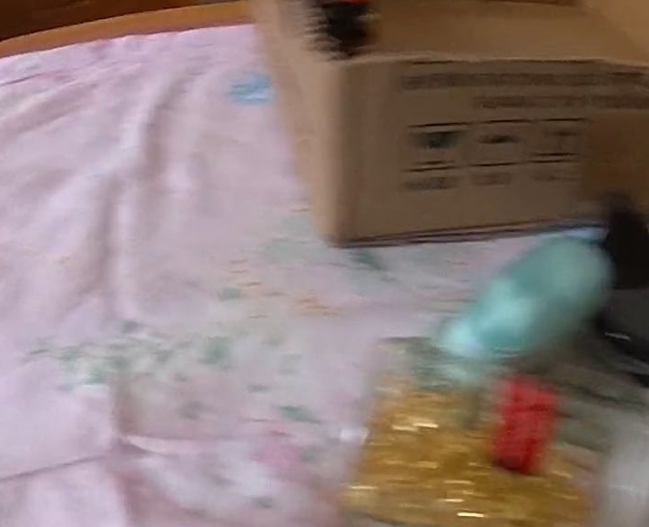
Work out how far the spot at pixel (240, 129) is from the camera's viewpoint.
~0.317 m
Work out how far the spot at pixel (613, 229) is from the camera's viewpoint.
~0.240 m
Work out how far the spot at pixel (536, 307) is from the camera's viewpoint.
~0.186 m
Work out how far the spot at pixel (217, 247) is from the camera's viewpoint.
~0.252 m
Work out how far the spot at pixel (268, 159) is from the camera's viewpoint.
~0.298 m
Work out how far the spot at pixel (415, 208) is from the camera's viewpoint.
~0.247 m
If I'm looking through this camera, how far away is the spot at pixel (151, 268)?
~0.242 m
